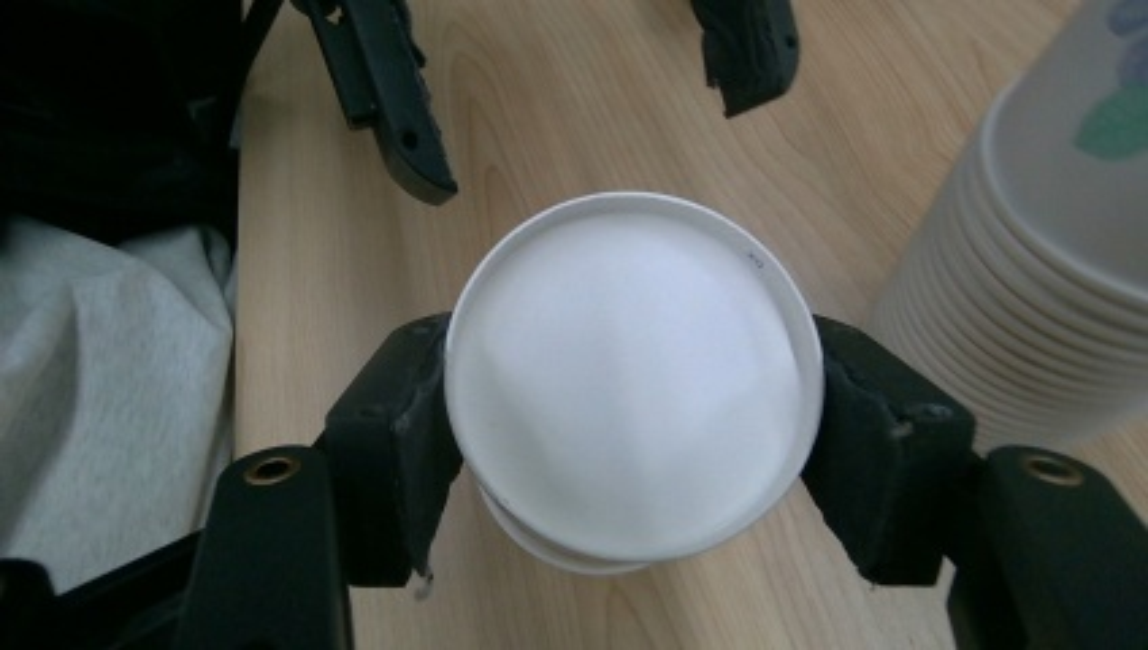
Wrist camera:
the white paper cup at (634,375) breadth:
4.6 cm
